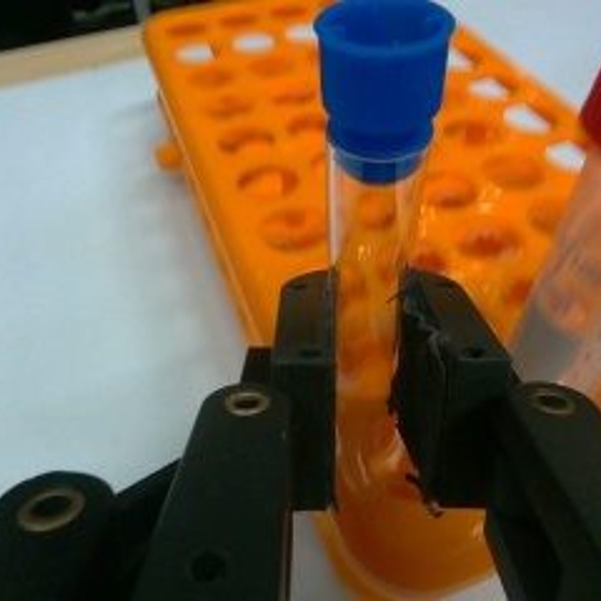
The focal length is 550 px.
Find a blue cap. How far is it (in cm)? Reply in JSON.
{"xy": [406, 86], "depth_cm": 5.3}
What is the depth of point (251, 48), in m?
0.222
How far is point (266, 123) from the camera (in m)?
0.179
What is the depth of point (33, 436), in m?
0.160
